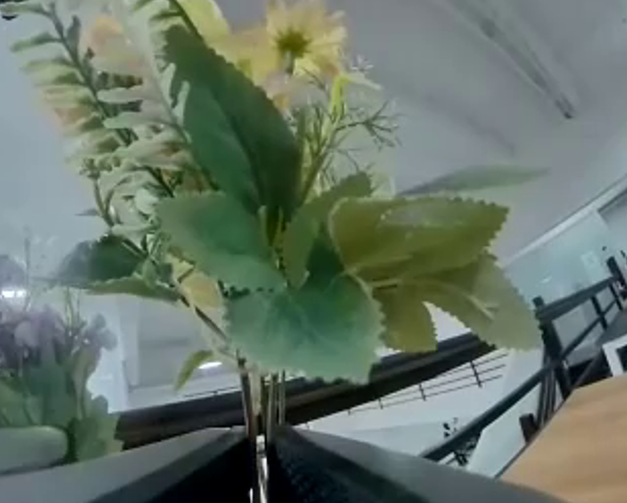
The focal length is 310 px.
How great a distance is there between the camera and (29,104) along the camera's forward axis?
185.3cm

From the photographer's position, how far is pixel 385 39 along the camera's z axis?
2531 mm

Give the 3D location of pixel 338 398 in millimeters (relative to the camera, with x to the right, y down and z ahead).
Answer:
(54, 272, 541)

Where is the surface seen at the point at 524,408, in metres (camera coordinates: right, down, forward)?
(2.737, 1.895, 3.327)

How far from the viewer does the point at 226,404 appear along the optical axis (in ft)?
1.401

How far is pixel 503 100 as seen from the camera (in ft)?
11.414

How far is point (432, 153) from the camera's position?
4083 mm

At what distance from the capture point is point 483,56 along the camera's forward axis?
9.351 feet

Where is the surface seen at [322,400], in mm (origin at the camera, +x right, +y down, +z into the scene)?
(22, 267, 520)

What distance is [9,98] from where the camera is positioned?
1715mm

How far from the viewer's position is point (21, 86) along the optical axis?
1710 mm

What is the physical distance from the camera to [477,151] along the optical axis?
167.80 inches
